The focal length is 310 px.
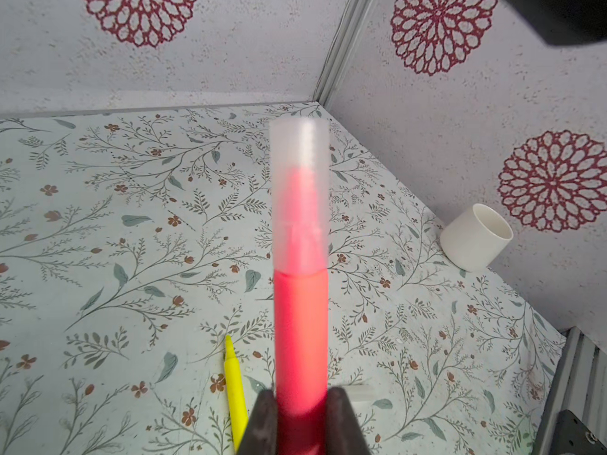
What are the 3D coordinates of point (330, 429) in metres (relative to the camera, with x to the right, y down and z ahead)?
(0.006, 0.046, 0.075)

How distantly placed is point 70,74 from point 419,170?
2.223ft

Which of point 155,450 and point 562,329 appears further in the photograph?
point 562,329

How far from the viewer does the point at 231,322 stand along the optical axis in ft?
1.14

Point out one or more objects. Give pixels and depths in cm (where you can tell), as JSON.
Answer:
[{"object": "white cup", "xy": [475, 237], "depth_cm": 52.9}, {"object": "red-pink pen", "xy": [302, 334], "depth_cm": 8.2}, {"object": "loose clear cap", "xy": [359, 392]}, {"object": "clear pen cap", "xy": [299, 184]}]

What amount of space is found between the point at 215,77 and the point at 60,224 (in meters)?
0.41

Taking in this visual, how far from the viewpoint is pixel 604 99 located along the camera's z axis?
1.578ft

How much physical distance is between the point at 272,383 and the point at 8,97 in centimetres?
51.3

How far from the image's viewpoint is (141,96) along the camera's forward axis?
55.7 centimetres

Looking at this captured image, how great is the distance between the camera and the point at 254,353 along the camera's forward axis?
0.33 metres

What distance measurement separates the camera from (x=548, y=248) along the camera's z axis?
1.917ft

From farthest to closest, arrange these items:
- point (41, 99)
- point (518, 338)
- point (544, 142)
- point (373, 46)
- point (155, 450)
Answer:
point (373, 46), point (544, 142), point (518, 338), point (41, 99), point (155, 450)

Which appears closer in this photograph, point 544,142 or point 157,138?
point 157,138

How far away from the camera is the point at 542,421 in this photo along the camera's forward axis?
1.385ft

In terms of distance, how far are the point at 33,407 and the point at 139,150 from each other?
1.077ft

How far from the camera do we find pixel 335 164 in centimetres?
64.2

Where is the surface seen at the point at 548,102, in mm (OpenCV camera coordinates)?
(421, -201, 531)

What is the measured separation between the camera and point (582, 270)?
1.820 ft
